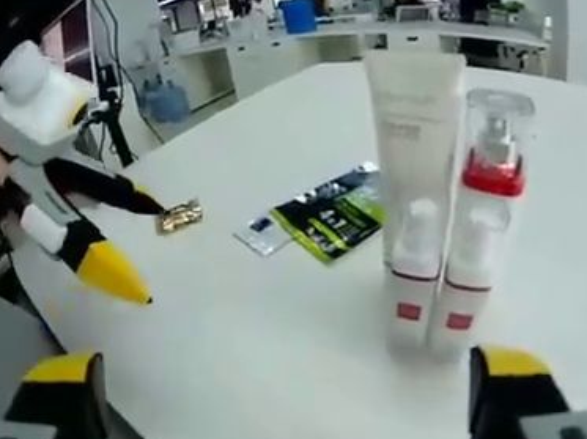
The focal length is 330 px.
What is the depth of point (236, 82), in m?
2.937
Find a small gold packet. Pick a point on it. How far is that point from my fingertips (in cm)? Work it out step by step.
Where the fingertips would meet: at (314, 344), depth ≈ 12.8 cm
Small gold packet: at (186, 214), depth ≈ 41.7 cm
Forward = object depth − fingertip depth = 41.7 − 12.8 = 28.9 cm
Right of the fingertips ≈ -14.1 cm
Down from the fingertips ≈ -4.8 cm
Total distance = √(forward² + right² + down²) = √(28.9² + (-14.1)² + (-4.8)²) = 32.5 cm
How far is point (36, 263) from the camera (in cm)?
38.7
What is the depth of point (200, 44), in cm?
321.7
